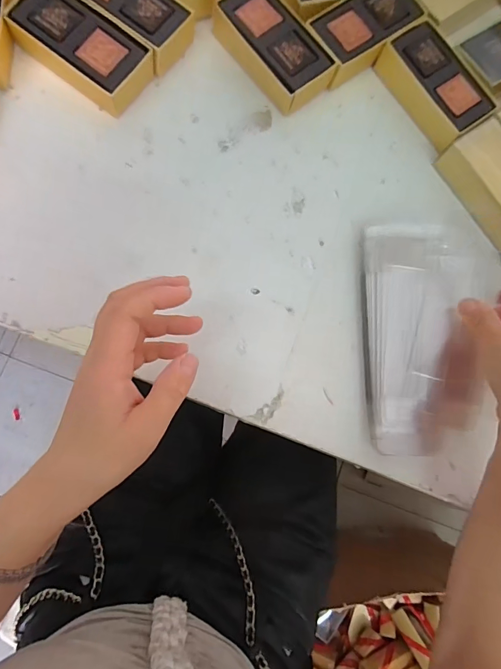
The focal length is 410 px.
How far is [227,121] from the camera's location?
0.402 metres

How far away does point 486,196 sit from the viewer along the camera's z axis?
39.9 centimetres

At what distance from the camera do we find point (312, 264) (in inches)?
15.22

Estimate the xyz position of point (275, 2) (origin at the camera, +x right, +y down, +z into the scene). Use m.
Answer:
(0.022, -0.306, 0.401)

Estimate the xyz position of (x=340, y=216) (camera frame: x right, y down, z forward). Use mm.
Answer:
(85, -111, 400)

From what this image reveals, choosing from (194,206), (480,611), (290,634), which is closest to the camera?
(480,611)

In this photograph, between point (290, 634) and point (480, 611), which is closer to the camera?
point (480, 611)

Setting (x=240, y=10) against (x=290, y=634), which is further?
(x=290, y=634)

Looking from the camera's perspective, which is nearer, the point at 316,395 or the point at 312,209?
the point at 316,395

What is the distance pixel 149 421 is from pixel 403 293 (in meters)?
0.256

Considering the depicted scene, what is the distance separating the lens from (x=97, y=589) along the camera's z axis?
1.265 ft

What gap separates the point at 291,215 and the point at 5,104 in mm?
274

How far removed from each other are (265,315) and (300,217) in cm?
10.3

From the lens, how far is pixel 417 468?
35.9 cm

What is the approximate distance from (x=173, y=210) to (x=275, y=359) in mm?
164

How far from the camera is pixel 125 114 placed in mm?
389

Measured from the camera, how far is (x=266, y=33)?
15.50 inches

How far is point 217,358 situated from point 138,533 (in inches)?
9.33

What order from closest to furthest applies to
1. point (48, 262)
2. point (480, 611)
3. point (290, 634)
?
point (480, 611) → point (48, 262) → point (290, 634)

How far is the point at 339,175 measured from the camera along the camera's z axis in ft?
1.345

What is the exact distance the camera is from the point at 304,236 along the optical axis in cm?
39.2

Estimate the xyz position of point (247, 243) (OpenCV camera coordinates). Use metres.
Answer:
(-0.004, -0.082, 0.381)

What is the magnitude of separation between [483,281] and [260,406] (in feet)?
0.773
